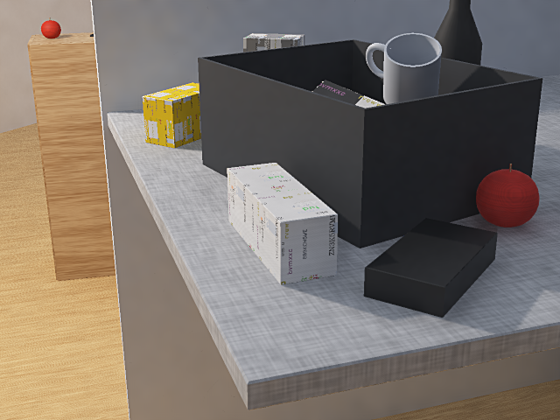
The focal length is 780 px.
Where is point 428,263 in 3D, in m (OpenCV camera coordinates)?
(0.154, 0.056, 0.813)

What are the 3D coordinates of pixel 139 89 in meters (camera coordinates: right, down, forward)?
(-0.284, -0.243, 1.580)

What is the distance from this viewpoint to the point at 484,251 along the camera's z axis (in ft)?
2.816

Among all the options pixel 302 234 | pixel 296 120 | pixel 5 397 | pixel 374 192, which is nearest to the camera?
pixel 302 234

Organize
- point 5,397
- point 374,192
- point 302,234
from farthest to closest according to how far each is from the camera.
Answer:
1. point 5,397
2. point 374,192
3. point 302,234

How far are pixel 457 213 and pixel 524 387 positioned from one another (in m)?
1.373

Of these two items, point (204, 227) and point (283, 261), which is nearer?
point (283, 261)

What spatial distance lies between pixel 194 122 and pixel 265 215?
0.539 m

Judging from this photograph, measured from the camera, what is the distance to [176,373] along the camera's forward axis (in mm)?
1834

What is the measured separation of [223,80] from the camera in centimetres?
113.4

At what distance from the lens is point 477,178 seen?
101.6 centimetres

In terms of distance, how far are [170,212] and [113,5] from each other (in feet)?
2.063

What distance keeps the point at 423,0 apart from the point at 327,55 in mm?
500

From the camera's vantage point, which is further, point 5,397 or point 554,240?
point 5,397

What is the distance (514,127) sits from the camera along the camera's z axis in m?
1.026

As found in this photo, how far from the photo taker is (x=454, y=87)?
3.798 ft

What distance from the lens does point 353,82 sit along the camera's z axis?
4.447 feet

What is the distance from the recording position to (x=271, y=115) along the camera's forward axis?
3.422 ft

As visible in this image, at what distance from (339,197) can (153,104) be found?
0.502 metres

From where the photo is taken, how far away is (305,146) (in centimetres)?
98.9

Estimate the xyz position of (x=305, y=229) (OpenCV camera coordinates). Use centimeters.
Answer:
(2.8, 2.1, 83.4)

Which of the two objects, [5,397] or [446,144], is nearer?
[446,144]

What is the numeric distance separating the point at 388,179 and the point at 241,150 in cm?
28.1
